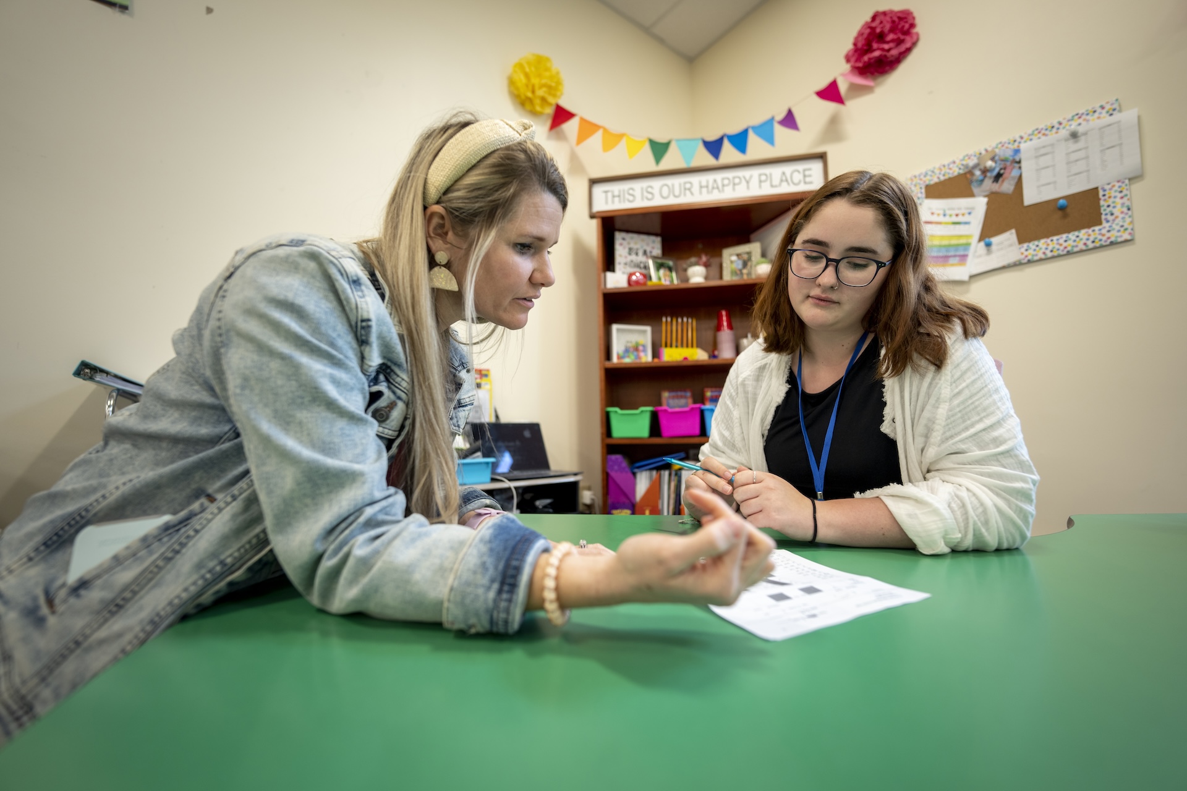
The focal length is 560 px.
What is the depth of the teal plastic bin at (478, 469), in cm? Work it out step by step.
Edge pixels: (456, 472), (492, 469)
Real size ≈ 12.2 cm
Size in pixels = √((492 − 456)² + (472 − 469)²) = 36 px
Distance from the camera = focal length × real size / size in pixels = 560 × 12.2 / 36 = 189.8 cm
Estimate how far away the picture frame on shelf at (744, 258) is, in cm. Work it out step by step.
Edge pixels: (721, 257), (761, 257)
Real size ≈ 19.6 cm
Size in pixels = 761 − 721 = 40 px
Distance from the camera = focal length × real size / size in pixels = 560 × 19.6 / 40 = 274.4 cm
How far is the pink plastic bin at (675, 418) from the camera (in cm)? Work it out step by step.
Edge pixels: (658, 420), (700, 420)
Real size ≈ 19.4 cm
Size in pixels = 700 − 658 = 42 px
Distance from the camera = focal length × real size / size in pixels = 560 × 19.4 / 42 = 258.7 cm
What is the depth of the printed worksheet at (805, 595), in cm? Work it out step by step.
Edge pixels: (710, 607), (928, 595)
Real size ≈ 23.4 cm
Size in pixels = √((928 − 710)² + (607 − 595)²) = 218 px
Distance from the camera = focal length × real size / size in pixels = 560 × 23.4 / 218 = 60.1 cm
